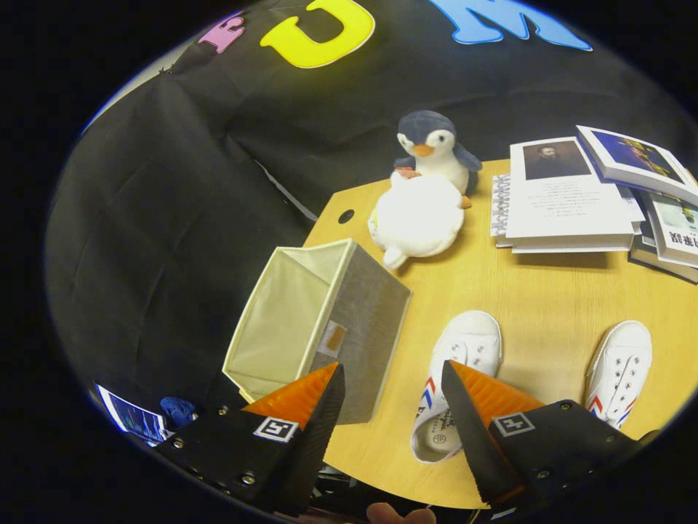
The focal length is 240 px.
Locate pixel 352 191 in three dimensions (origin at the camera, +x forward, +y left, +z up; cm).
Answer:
(79.7, -0.7, 27.9)

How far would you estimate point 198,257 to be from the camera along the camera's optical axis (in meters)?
0.851

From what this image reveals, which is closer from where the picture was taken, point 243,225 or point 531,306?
point 531,306

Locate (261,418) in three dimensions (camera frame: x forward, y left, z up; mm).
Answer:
(70, 39, -69)

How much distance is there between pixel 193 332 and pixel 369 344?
0.902 m

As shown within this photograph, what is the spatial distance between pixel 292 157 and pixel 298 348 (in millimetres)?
783

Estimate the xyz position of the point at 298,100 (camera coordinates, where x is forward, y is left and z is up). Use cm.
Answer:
(57.0, 18.8, 57.3)

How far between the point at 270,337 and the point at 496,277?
0.393 meters

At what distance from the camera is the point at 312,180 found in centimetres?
92.1

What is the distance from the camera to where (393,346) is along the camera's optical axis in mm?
335

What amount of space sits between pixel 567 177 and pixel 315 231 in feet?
2.263

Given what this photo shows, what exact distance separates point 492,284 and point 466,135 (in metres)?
0.426

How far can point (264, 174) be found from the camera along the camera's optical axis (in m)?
1.009

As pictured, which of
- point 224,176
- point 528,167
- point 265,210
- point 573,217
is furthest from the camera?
point 265,210

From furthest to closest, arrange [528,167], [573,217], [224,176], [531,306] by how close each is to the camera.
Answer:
[224,176] > [528,167] > [531,306] > [573,217]

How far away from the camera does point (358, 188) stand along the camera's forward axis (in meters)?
0.791

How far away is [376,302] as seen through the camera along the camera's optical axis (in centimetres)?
30.5

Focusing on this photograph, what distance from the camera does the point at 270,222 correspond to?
1068 mm

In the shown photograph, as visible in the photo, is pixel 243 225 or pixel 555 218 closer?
pixel 555 218

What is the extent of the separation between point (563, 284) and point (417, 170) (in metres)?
0.342

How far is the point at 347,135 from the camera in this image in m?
0.636

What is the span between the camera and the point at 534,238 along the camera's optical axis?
0.713 ft
